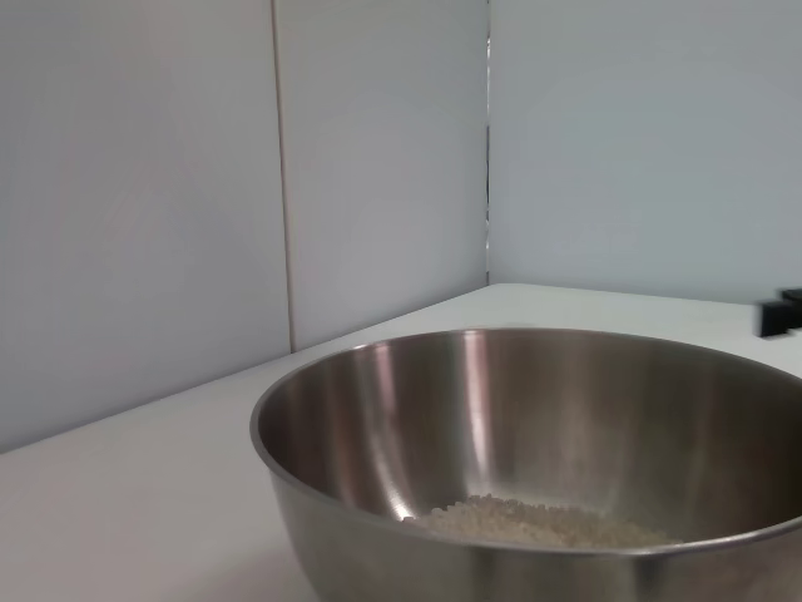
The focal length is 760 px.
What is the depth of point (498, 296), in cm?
92.0
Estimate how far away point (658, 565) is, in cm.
19.0
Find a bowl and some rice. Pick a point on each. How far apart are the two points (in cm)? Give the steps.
Bowl: pixel (526, 414), depth ≈ 39.3 cm
Rice: pixel (526, 519), depth ≈ 37.5 cm
Difference in the image plane ≈ 4.9 cm
Depth difference = 39.3 - 37.5 = 1.8 cm
Distance = √(difference in the image plane² + depth difference²) = √(4.9² + 1.8²) = 5.2 cm
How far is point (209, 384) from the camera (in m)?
0.619
